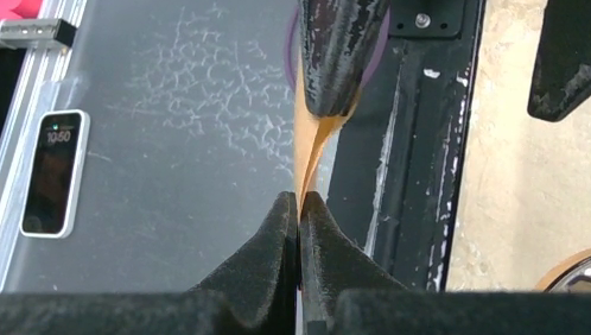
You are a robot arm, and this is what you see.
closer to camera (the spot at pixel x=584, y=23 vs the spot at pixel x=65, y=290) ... the spot at pixel x=584, y=23
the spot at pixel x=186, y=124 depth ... 562 mm
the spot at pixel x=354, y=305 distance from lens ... 35 mm
